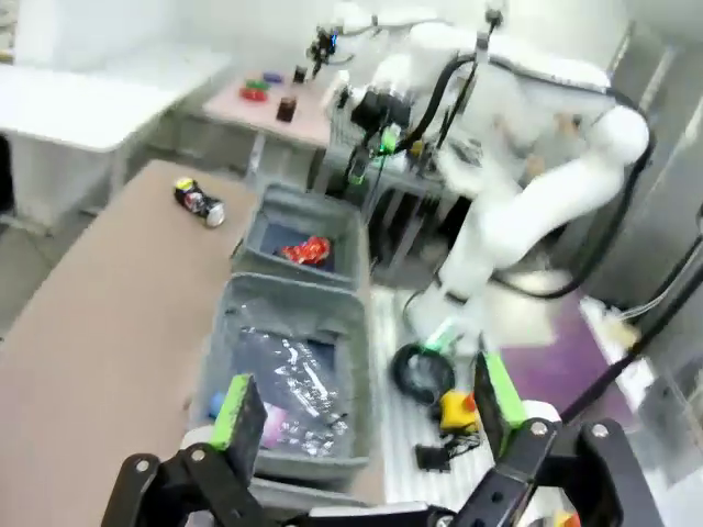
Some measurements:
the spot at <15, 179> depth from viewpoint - 145 cm
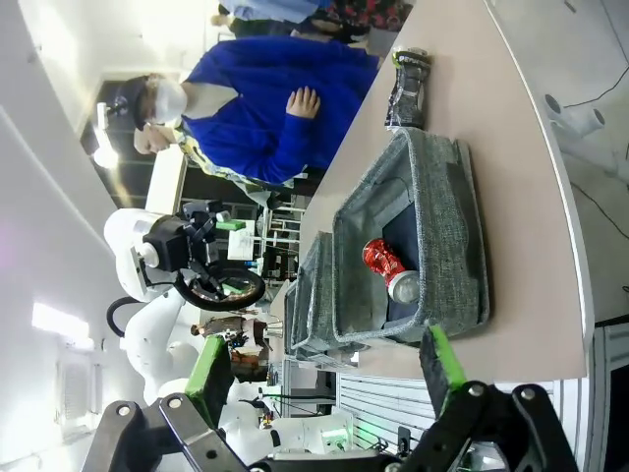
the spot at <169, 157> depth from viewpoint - 490 cm
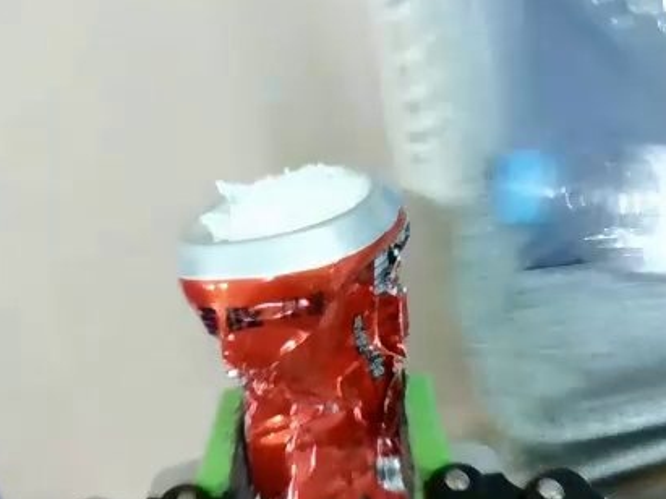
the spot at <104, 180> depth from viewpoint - 28 cm
